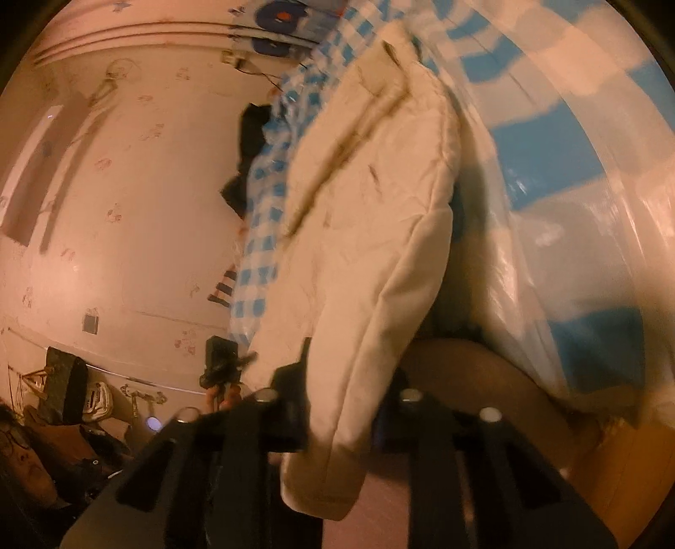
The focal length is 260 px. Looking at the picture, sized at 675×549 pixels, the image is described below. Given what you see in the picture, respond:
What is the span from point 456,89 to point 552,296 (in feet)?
0.652

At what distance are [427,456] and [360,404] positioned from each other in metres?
0.032

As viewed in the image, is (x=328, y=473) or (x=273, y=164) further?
(x=273, y=164)

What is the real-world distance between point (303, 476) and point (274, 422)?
0.090ft

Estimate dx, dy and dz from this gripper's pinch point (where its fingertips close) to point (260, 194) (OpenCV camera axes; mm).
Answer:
(-297, -381, 805)

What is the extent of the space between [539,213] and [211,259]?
1172 mm

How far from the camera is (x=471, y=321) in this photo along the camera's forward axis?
0.452 ft

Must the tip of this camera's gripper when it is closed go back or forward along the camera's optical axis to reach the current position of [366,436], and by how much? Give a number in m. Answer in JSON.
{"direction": "back", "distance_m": 0.050}

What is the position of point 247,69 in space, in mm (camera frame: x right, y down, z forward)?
(-483, -1156, 980)

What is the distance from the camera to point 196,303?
1006 millimetres

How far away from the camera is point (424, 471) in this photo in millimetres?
49

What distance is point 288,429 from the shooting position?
7.3 cm

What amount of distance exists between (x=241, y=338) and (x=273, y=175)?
0.586 meters

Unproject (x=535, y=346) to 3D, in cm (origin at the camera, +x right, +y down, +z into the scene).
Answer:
(9.8, 3.1, 9.8)

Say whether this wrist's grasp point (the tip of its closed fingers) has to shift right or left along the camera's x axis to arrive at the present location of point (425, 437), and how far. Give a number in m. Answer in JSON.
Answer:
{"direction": "right", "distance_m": 0.024}

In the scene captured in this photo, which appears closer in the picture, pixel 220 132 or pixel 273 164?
pixel 273 164

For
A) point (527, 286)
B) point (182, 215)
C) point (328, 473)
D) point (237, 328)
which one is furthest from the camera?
point (182, 215)

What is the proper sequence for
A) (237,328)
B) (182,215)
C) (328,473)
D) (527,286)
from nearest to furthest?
(328,473) < (527,286) < (237,328) < (182,215)

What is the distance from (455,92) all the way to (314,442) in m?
0.270

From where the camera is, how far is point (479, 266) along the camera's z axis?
130 millimetres

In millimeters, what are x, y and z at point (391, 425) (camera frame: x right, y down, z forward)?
(17, 45, 72)

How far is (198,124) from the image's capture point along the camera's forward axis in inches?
43.45

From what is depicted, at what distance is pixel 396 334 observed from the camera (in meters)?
0.096

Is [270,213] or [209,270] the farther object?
[209,270]

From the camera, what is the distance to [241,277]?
2.926ft

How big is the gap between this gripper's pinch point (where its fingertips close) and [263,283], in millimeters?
704

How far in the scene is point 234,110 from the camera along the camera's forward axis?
3.937 ft
